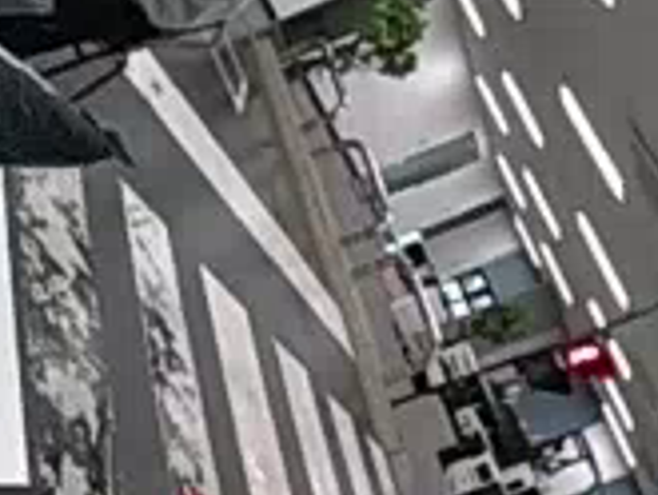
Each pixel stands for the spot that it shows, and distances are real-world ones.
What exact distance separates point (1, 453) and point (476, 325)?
777.0 centimetres

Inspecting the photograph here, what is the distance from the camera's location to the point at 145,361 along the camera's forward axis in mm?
2987

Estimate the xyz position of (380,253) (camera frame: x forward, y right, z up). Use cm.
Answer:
(821.6, 50.0, -5.6)

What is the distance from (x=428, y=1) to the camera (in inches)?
310.57

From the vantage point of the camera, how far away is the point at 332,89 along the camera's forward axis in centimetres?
818.8

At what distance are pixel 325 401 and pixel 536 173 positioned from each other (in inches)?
134.94

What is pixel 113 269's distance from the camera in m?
3.056

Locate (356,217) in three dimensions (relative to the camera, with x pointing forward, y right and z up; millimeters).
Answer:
(8290, 276, 286)

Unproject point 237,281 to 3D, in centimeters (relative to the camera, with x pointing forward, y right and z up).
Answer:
(459.3, -47.7, -17.8)

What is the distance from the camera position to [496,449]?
9.402m

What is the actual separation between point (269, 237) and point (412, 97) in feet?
9.226

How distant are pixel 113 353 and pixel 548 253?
5.699 metres

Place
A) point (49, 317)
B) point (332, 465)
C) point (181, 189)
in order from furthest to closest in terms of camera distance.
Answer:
point (332, 465), point (181, 189), point (49, 317)

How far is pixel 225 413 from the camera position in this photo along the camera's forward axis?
3.555 meters

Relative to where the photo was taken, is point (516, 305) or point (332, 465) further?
point (516, 305)

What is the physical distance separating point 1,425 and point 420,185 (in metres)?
7.681

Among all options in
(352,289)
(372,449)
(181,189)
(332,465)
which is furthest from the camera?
(352,289)

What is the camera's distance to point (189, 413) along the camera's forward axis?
125.97 inches

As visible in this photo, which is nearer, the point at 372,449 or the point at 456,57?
the point at 372,449

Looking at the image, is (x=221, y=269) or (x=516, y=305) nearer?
(x=221, y=269)

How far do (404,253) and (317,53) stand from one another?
2.043 metres

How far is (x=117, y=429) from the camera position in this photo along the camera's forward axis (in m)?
2.587

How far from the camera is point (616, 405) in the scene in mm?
9731
